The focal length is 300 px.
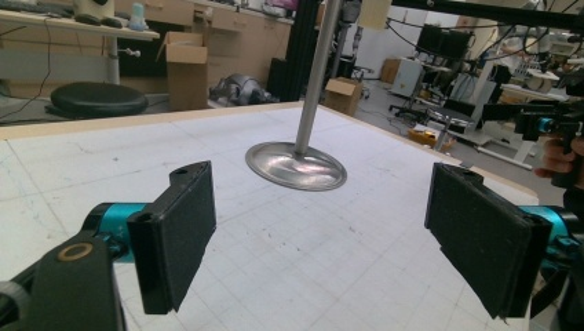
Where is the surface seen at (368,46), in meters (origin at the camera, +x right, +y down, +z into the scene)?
(1.076, -1.680, 4.207)

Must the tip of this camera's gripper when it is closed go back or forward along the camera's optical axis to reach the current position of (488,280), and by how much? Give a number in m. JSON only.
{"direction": "back", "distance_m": 0.039}

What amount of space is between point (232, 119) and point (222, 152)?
0.147 metres

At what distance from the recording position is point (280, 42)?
334.7 cm

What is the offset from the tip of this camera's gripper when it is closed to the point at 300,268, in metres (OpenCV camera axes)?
(-0.002, 0.080, 0.141)

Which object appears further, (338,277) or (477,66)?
(477,66)

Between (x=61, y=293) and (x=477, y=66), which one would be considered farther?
(x=477, y=66)

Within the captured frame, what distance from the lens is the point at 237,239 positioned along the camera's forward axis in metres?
0.271

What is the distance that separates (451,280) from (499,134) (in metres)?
3.925

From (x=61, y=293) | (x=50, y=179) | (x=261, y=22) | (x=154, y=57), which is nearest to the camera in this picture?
(x=61, y=293)

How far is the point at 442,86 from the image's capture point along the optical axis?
141.03 inches

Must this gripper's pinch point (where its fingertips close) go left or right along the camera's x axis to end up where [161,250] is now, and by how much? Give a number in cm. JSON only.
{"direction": "left", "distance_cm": 3.7}

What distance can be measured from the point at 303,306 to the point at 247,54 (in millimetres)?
3158

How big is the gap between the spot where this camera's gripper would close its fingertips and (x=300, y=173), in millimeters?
289

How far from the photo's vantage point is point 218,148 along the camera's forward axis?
43.5 cm

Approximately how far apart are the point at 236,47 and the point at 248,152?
9.185ft

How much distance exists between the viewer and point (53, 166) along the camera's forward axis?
0.316 metres

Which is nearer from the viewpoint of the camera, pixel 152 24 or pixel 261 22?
pixel 152 24

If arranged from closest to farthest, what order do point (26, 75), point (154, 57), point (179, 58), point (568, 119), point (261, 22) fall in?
point (568, 119) → point (26, 75) → point (179, 58) → point (154, 57) → point (261, 22)

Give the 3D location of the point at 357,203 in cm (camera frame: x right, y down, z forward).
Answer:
(8.1, 4.7, 37.1)

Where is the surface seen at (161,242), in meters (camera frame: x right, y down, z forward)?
(-0.028, 0.016, 0.063)

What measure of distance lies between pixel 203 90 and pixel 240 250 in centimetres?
219.4

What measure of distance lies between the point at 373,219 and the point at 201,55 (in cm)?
207.3

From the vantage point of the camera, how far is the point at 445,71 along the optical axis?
344.8 centimetres

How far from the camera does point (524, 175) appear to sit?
2.741 m

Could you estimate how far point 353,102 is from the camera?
3045mm

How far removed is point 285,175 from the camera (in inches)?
15.36
